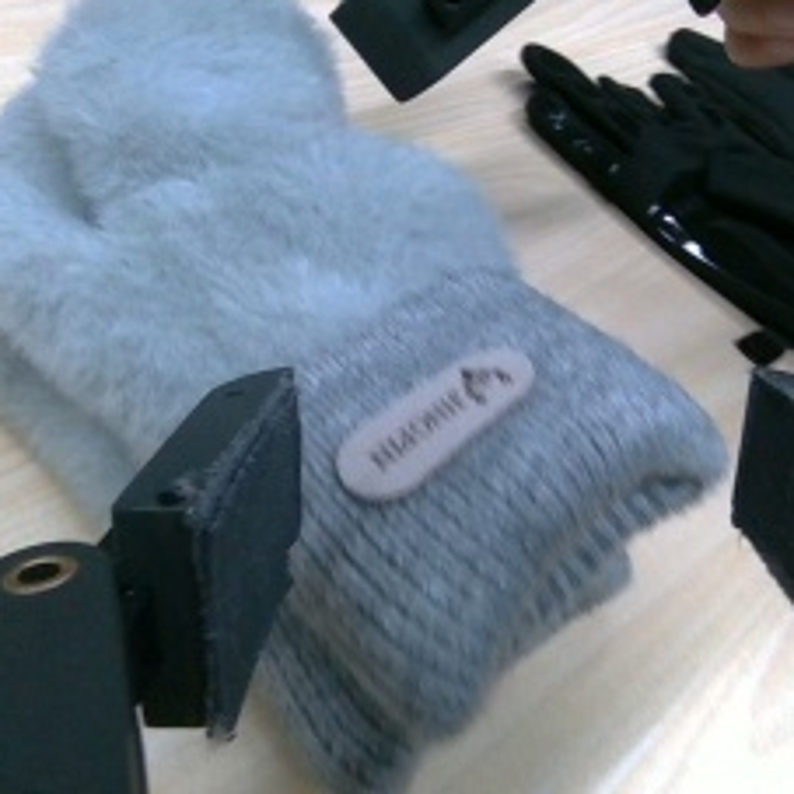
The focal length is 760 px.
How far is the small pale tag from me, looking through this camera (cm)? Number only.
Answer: 13.4
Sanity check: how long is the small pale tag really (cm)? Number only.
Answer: 4.1
